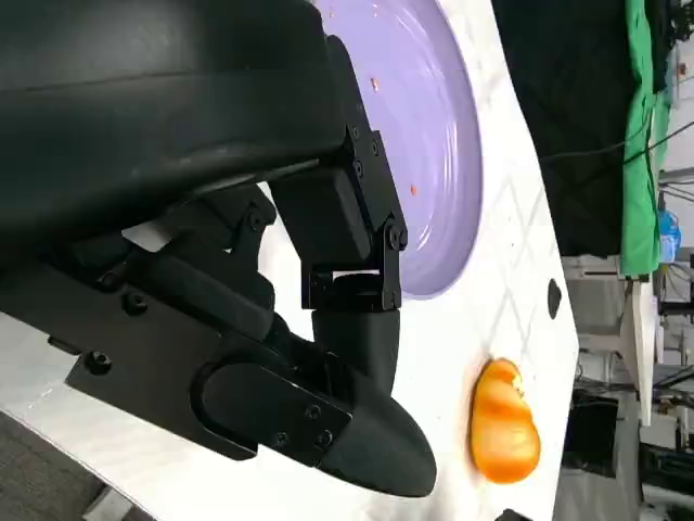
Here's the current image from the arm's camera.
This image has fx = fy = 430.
> camera to the spot at pixel column 191, row 450 longer than camera to the spot at pixel column 503, row 393? True or false?
false
> If I drew a straight line from the spot at pixel column 191, row 450 to the spot at pixel column 416, row 249, how long would it be (inches)? Tell me briefly.
Around 7.0 inches, point to point.
> So how far away from us is the spot at pixel column 409, row 283 in this picture (inches)? Tell me briefly.
Roughly 10.1 inches from the viewpoint.
> Depth to the spot at pixel column 286, row 254, please. Use inches. Tell me briefly.
8.2 inches.
> Who's closer to the camera, the spot at pixel column 416, row 249 or the spot at pixel column 274, row 271? Answer in a sentence.
That would be the spot at pixel column 274, row 271.
> how far away is the spot at pixel column 291, row 261 from the camera in this shot
Use inches. Tell me briefly.
About 8.3 inches from the camera.
